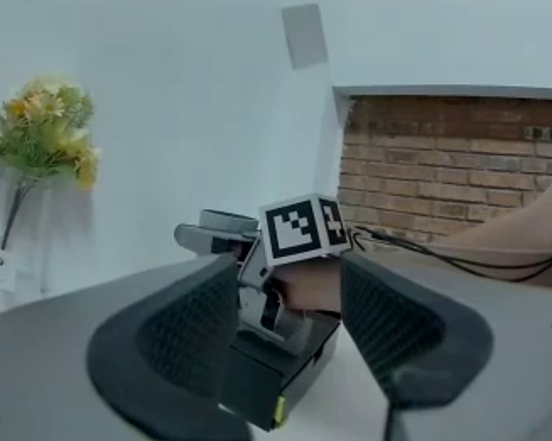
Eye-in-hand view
the point at [372, 218] compared to the point at [188, 152], nearer: The point at [188, 152].
the point at [281, 127] compared to the black box at [281, 364], nearer: The black box at [281, 364].
the point at [93, 198] compared to the point at [316, 185], nearer: The point at [93, 198].
the point at [245, 264] compared to the point at [319, 340], nearer: The point at [245, 264].
3D dist the black box at [281, 364] to the point at [245, 264]: 0.114 m.
